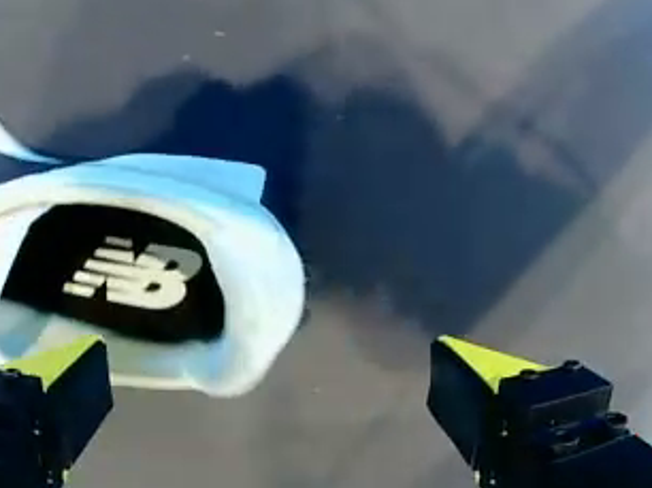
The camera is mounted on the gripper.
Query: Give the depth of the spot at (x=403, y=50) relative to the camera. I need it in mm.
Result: 227
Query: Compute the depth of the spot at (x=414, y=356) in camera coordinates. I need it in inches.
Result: 10.4
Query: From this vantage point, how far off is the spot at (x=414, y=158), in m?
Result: 0.240
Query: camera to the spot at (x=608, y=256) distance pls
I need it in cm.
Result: 28.6
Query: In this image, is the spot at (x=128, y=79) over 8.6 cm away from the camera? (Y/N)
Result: Y
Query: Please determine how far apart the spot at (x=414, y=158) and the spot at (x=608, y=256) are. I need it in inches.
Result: 7.0
